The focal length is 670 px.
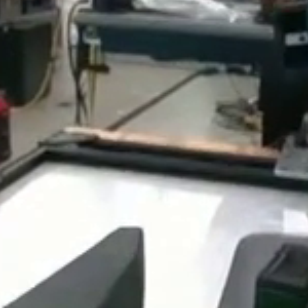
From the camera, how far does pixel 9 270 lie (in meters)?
0.55

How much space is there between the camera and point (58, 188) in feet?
2.44

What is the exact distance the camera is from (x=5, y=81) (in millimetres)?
4011

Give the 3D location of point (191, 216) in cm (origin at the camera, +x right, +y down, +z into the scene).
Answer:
(4.0, 6.3, 67.7)

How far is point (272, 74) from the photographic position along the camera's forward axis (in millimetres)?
1112

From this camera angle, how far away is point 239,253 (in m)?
0.40

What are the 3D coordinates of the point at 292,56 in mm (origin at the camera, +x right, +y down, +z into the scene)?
(124, -86, 582)

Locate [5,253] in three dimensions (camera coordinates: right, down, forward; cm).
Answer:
(-12.6, 8.5, 58.3)

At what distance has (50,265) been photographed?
0.56 meters

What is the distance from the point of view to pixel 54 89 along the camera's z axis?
4453mm

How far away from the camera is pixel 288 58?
583 mm

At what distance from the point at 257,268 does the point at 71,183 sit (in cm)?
40.3

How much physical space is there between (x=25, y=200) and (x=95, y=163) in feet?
0.46

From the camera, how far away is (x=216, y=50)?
1.12 meters
